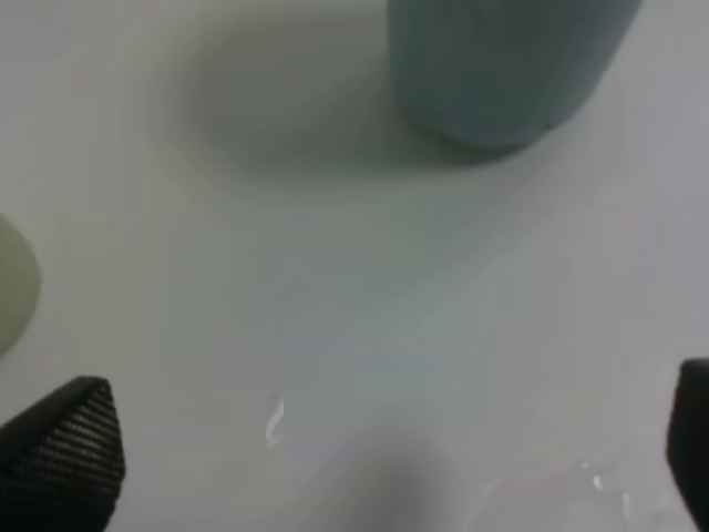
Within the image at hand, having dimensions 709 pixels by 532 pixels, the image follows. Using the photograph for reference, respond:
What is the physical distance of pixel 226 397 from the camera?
15.8cm

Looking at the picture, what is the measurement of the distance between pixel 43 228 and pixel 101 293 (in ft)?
0.09

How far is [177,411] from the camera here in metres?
0.16

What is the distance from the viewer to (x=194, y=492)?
14.8cm

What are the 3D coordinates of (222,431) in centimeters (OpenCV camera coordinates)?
(-3.0, 3.9, 15.4)

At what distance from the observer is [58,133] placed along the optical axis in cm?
19.5

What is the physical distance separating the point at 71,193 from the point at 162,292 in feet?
0.14

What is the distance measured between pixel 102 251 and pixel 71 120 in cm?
4.6

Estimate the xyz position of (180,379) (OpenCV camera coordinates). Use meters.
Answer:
(-0.041, 0.028, 0.160)

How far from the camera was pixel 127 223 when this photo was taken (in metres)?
0.18

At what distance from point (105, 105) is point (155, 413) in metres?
0.10

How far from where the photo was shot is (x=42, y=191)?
0.18m

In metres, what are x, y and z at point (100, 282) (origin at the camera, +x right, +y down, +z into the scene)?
(-0.064, 0.005, 0.172)

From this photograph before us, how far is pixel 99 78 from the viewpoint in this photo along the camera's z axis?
204mm

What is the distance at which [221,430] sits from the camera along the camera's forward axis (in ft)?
0.51

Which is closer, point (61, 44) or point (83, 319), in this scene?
point (83, 319)

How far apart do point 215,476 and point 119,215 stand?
75 millimetres

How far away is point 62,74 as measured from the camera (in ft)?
0.67

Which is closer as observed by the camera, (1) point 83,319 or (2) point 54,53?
(1) point 83,319

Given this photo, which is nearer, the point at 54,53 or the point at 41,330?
the point at 41,330
